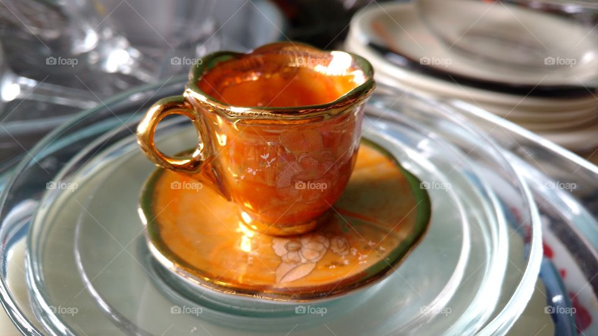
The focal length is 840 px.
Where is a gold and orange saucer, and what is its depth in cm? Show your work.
Pixel: (291, 259)
Opposite edges: (149, 244), (428, 224)
Apparent size = √((428 - 149)² + (244 - 224)²) = 280 px
Physical size ≈ 9.3 cm
Distance = focal length · physical size / apparent size = 840 · 9.3 / 280 = 27.9 cm
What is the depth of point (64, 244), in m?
0.285
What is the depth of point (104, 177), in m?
0.320
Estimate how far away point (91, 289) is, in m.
0.268
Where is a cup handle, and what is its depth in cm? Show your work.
Pixel: (151, 130)
Opposite edges: (157, 101), (184, 172)
Apparent size = √((184 - 157)² + (172 - 101)²) = 76 px
Physical size ≈ 2.5 cm
Distance = focal length · physical size / apparent size = 840 · 2.5 / 76 = 27.6 cm
